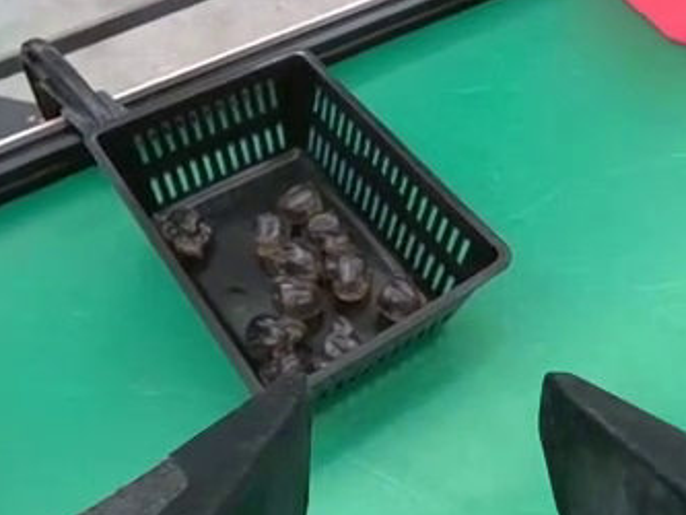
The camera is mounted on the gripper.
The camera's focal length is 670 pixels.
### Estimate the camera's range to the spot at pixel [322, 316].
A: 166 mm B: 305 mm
B

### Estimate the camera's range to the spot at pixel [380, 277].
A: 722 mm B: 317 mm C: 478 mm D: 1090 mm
B

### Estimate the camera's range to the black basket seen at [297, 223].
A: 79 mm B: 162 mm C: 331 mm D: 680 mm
C

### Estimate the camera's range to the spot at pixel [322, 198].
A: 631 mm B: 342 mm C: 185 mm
B

